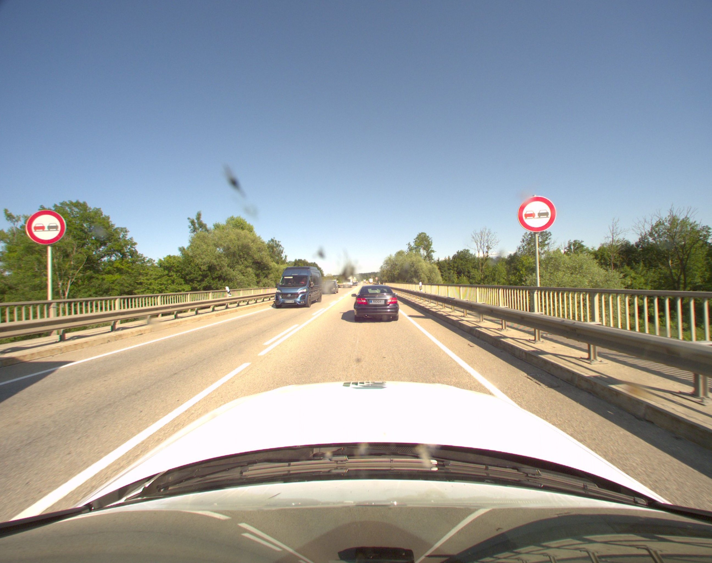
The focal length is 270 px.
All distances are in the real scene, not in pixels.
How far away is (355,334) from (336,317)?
3.81 metres

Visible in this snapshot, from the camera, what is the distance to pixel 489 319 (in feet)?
27.9

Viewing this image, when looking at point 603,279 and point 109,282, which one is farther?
point 109,282

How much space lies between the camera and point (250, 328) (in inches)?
355

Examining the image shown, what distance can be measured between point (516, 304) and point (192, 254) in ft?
141

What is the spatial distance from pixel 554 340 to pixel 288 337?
6234 millimetres

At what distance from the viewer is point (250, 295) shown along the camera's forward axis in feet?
55.9

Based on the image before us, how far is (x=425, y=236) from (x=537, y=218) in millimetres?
74299

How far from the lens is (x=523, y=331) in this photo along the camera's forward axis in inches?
253

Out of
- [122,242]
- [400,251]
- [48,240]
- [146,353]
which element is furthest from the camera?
[400,251]

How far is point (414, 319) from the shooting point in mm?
10321

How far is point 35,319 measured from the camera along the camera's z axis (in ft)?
23.5

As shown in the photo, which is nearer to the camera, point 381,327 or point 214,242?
point 381,327

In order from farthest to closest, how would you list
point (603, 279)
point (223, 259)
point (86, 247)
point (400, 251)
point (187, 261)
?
point (400, 251) > point (86, 247) > point (223, 259) > point (187, 261) > point (603, 279)

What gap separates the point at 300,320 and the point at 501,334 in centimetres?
732

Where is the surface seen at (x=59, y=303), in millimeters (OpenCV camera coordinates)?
(-34060, 2633, 30068)

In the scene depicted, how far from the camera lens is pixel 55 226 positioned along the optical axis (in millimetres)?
7629

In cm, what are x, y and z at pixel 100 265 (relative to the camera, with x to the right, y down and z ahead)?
(-4647, -260, 4748)

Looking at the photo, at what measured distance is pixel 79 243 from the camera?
144 ft

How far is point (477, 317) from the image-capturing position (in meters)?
8.81

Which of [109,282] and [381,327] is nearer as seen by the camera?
[381,327]

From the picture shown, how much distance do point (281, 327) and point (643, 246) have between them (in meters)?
92.3

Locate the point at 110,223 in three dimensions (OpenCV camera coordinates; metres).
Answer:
(-45.35, -10.11, 48.11)
